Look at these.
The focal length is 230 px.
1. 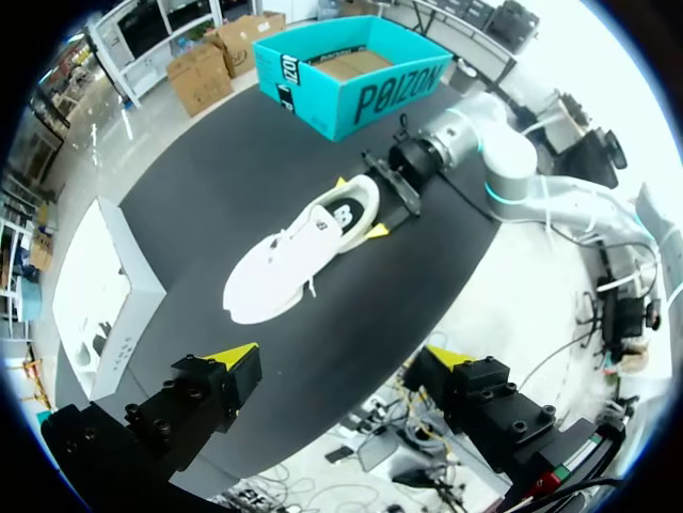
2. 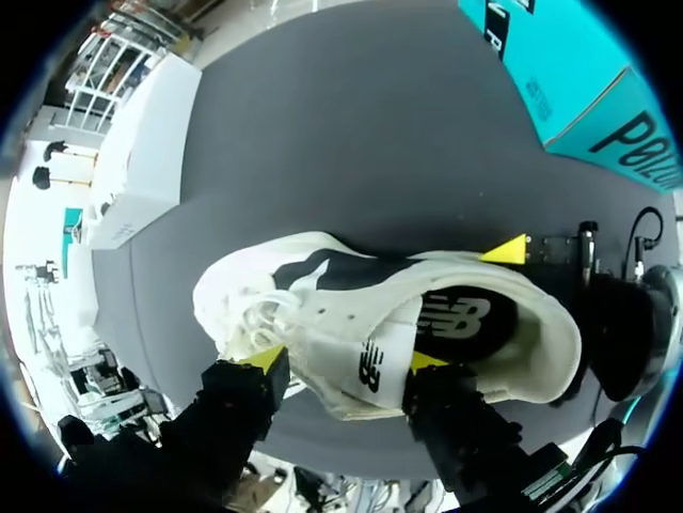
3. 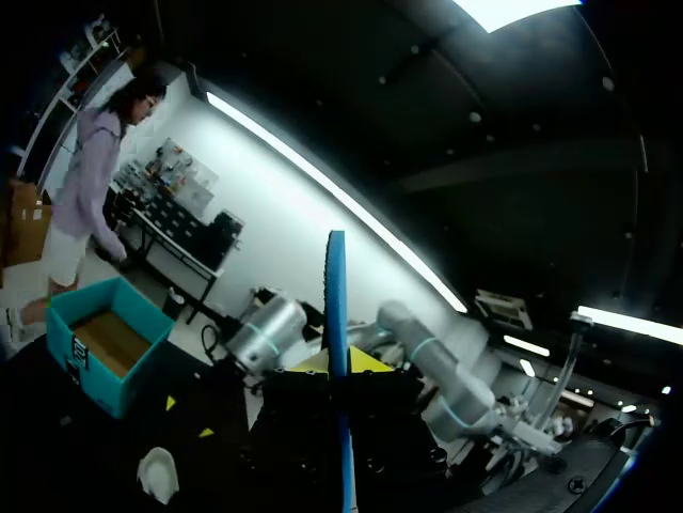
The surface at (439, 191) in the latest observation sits 290 centimetres from the camera.
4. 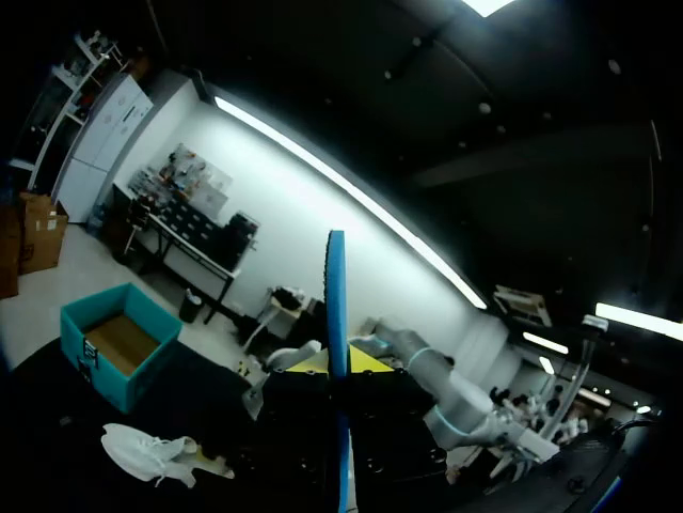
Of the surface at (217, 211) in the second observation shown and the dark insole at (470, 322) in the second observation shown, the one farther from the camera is the surface at (217, 211) in the second observation shown.
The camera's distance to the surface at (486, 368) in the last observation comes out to 414 centimetres.
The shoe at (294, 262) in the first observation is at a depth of 28 centimetres.
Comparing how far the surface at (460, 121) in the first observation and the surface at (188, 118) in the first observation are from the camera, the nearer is the surface at (460, 121) in the first observation.
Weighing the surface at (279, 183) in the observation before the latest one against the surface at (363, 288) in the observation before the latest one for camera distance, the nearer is the surface at (279, 183) in the observation before the latest one.
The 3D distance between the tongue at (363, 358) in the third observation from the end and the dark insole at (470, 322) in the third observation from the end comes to 9 centimetres.
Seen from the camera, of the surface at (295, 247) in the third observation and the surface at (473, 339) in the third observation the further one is the surface at (473, 339) in the third observation.
